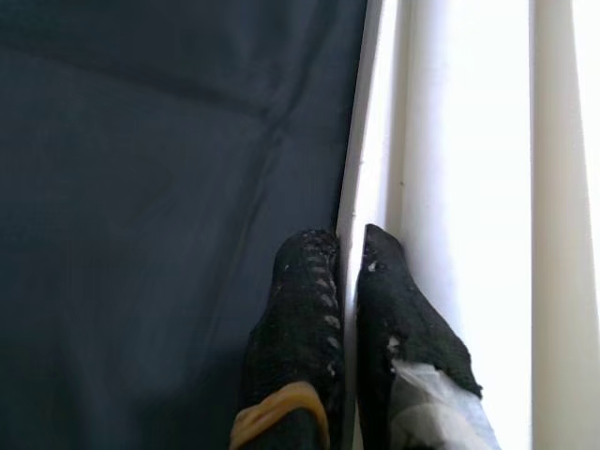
direct distance the surface at (471, 130)–the surface at (395, 307): 2.7 inches.
depth of the surface at (272, 148): 5.1 inches.
the surface at (185, 206) z-depth: 4.9 inches.
proximity winner the surface at (471, 130) vs the surface at (302, 291): The surface at (302, 291).
camera-nearest of the surface at (367, 334) and the surface at (443, 122): The surface at (367, 334).
the surface at (395, 307) depth estimate: 2.5 inches.
the surface at (272, 148) ↔ the surface at (185, 206) distance: 1.4 inches.
